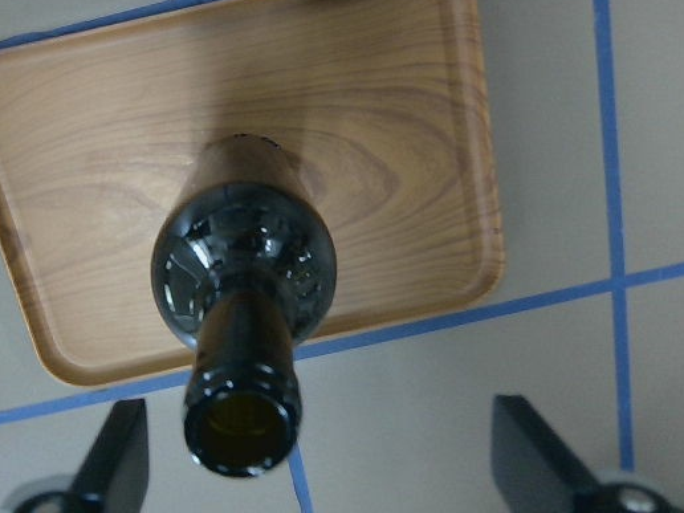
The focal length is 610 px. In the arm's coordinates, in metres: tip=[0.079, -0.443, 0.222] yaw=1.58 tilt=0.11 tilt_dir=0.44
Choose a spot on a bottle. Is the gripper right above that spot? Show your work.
Bottle: at (243, 267)
Where the gripper would land: (296, 323)
Error right in the picture ~ -0.018 m
Error up in the picture ~ 0.023 m
Picture right, in the arm's axes = (cos(yaw), sin(yaw)) = (cos(1.58), sin(1.58)) = (-0.009, 1.000)
Picture up, in the arm's axes = (-sin(yaw), cos(yaw)) = (-1.000, -0.009)
Move = error right * picture right + error up * picture up = -0.018 * (-0.009, 1.000) + 0.023 * (-1.000, -0.009) = (-0.023, -0.018) m
Goal = tip + move = (0.079, -0.443) + (-0.023, -0.018) = (0.056, -0.461) m
Length of the move = sqrt((-0.023)**2 + (-0.018)**2) = 0.029 m
Lined up (within 0.02 m)? 0.029 >= 0.02, so no
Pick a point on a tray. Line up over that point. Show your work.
Tray: at (354, 68)
Where the gripper would land: (296, 323)
Error right in the picture ~ 0.052 m
Error up in the picture ~ 0.086 m
Picture right, in the arm's axes = (cos(yaw), sin(yaw)) = (cos(1.58), sin(1.58)) = (-0.009, 1.000)
Picture up, in the arm's axes = (-sin(yaw), cos(yaw)) = (-1.000, -0.009)
Move = error right * picture right + error up * picture up = 0.052 * (-0.009, 1.000) + 0.086 * (-1.000, -0.009) = (-0.086, 0.051) m
Goal = tip + move = (0.079, -0.443) + (-0.086, 0.051) = (-0.007, -0.392) m
Length of the move = sqrt((-0.086)**2 + 0.051**2) = 0.100 m
Lined up to begin with (within 0.02 m)? 0.100 >= 0.02, so no
